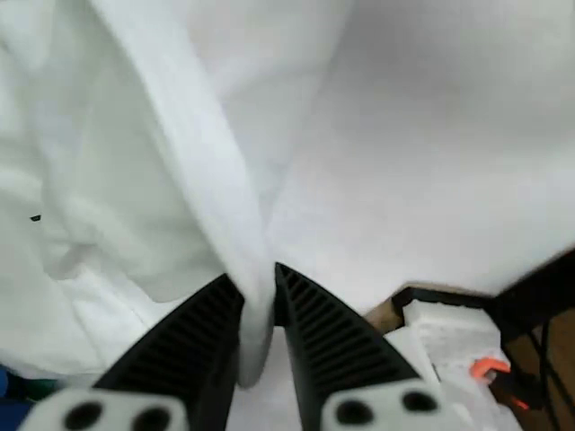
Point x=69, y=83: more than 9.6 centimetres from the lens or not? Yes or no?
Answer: yes
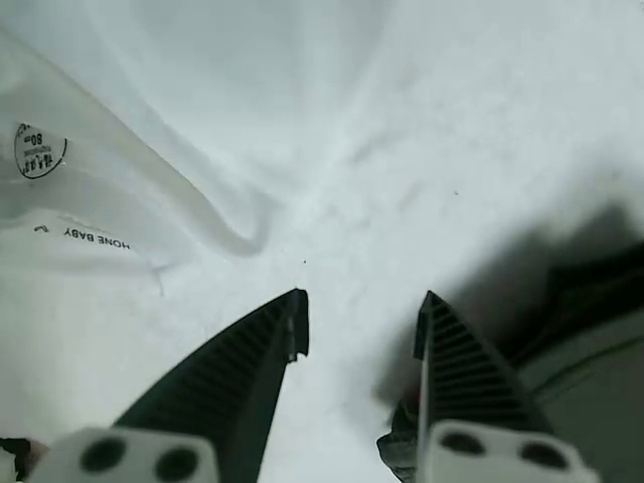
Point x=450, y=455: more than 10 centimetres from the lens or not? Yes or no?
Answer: no
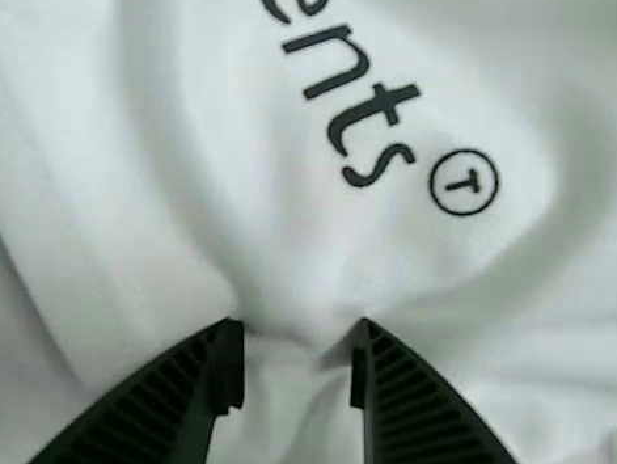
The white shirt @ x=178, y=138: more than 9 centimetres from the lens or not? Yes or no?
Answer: yes
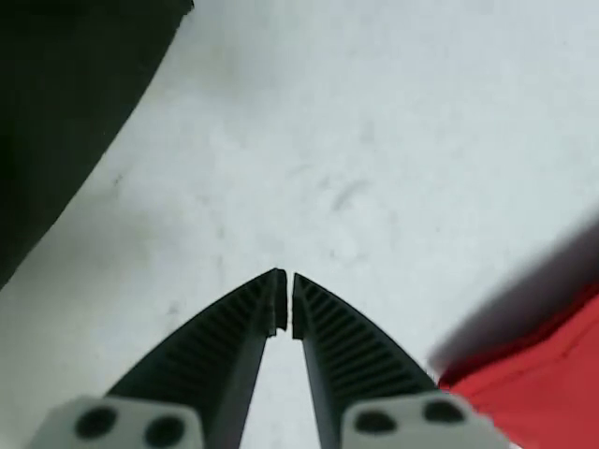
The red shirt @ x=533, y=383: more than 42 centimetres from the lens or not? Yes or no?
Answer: no
